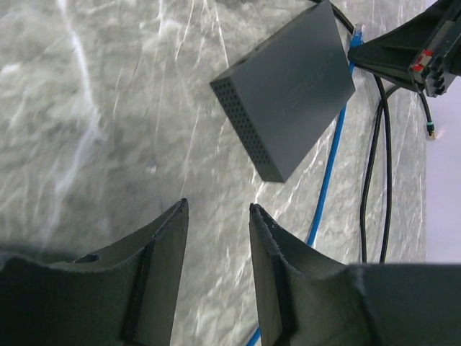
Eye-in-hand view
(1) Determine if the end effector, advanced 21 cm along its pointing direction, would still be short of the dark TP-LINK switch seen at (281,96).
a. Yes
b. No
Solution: b
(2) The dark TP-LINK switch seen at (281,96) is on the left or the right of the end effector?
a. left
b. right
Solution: b
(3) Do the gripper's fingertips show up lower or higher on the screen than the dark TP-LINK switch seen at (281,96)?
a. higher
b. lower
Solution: b
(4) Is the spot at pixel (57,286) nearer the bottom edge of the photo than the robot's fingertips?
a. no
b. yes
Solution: b
